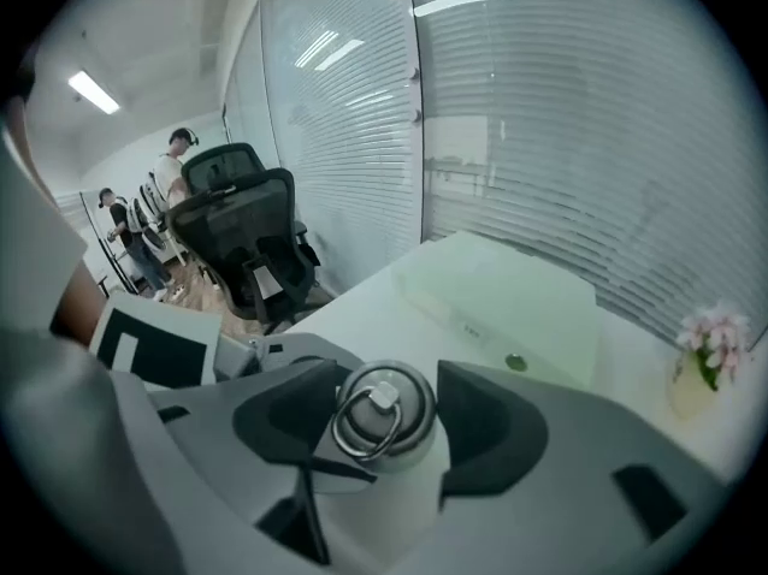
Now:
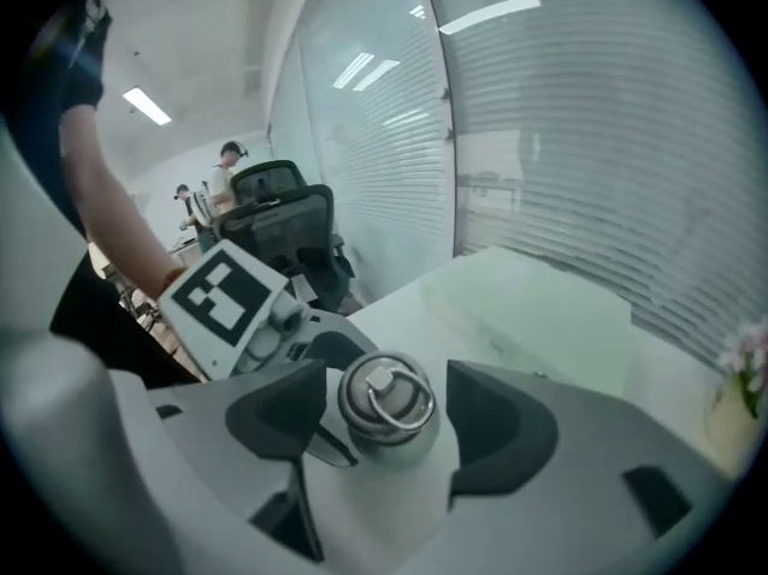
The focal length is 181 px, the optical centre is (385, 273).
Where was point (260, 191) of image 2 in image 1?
[214, 178]
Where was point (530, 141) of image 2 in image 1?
[496, 127]
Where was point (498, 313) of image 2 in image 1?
[471, 298]
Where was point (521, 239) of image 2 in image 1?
[487, 224]
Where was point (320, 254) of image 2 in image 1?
[283, 243]
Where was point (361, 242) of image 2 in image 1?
[324, 228]
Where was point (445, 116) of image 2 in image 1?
[414, 98]
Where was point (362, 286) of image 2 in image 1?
[329, 275]
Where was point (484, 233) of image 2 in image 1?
[449, 218]
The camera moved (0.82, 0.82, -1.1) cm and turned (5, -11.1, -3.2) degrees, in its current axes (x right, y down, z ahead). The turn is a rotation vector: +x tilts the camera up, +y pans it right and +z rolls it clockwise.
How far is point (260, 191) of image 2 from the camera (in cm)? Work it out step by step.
In image 1: (214, 178)
Lens distortion: too large to triangulate
Estimated depth ~ 53.1 cm
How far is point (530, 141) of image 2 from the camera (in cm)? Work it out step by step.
In image 1: (496, 127)
Lens distortion: too large to triangulate
Estimated depth ~ 24.5 cm
